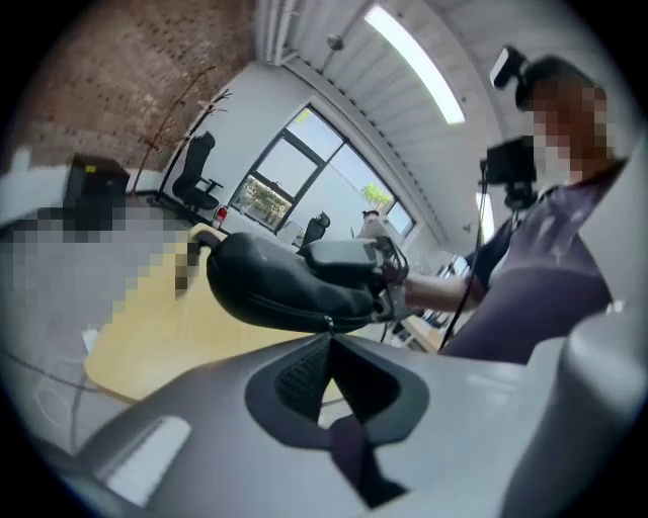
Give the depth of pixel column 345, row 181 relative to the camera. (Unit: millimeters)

It's about 2580 millimeters away.

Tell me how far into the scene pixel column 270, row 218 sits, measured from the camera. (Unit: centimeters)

I'd estimate 240.7 centimeters.

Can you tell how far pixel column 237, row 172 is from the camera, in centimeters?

179.5 centimeters from the camera.

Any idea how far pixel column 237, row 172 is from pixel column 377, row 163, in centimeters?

Close to 230.8 centimeters.

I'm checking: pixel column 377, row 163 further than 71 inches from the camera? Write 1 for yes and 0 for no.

1

